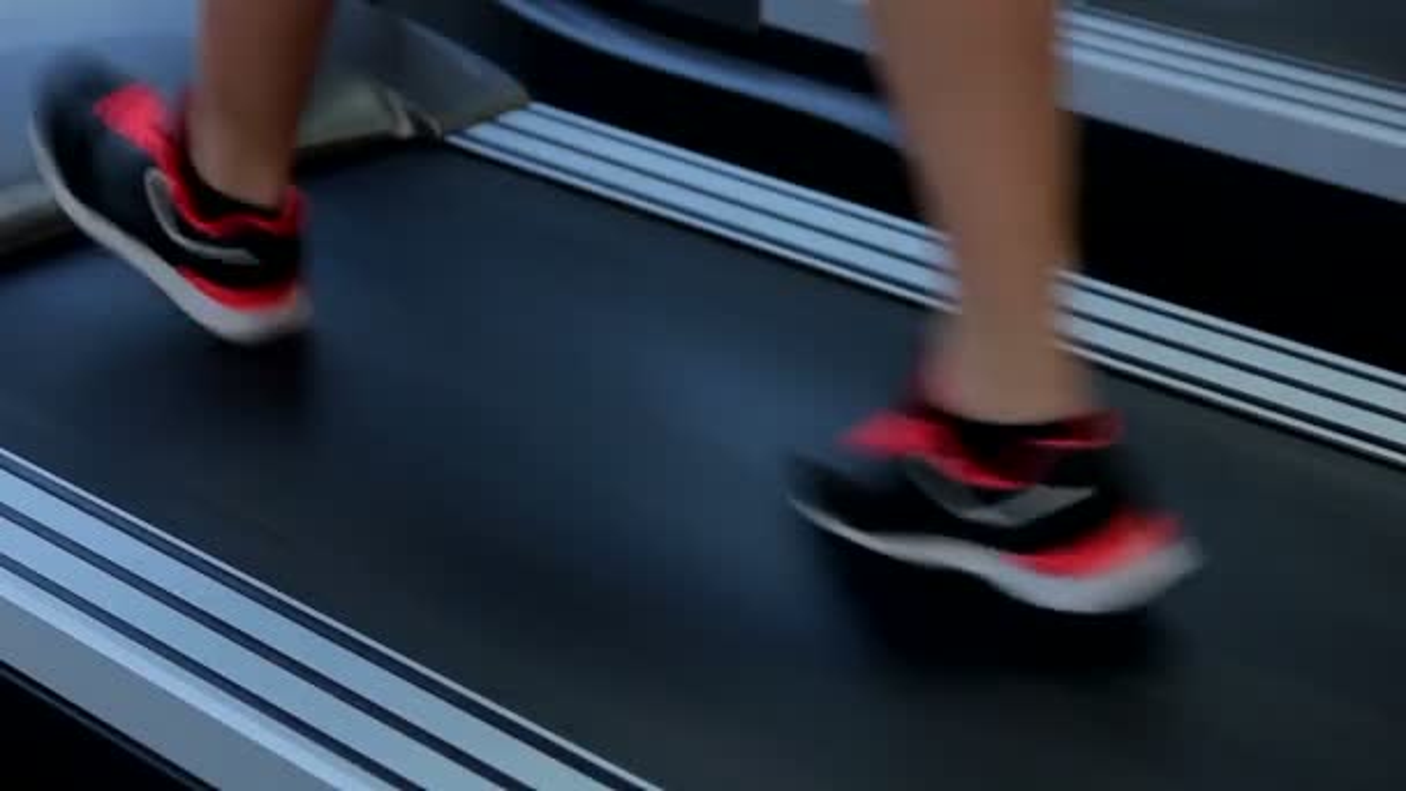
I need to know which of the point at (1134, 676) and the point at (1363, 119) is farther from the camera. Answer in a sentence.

That would be the point at (1363, 119).

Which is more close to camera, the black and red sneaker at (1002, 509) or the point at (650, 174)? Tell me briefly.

The black and red sneaker at (1002, 509), it seems.

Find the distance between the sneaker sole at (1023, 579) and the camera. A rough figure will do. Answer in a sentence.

The camera is 2.1 meters from the sneaker sole at (1023, 579).

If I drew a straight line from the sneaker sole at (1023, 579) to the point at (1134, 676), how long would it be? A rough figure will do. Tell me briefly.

approx 0.1 meters

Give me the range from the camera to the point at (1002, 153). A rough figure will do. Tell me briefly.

Around 1.9 meters.

